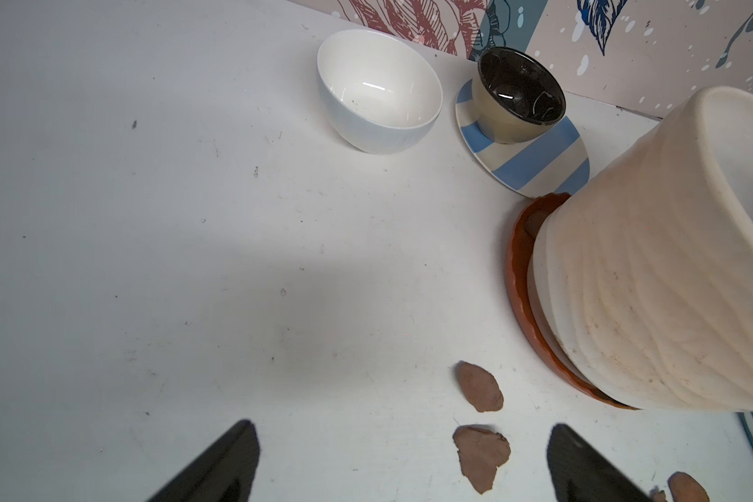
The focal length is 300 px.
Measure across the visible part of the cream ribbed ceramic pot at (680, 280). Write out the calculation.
Actual span ≈ 20.0 cm
Opposite edges: (674, 108), (674, 409)
Span in the image = 409 − 108 = 301 px
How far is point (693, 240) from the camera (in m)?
0.168
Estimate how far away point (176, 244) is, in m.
0.227
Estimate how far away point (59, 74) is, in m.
0.252
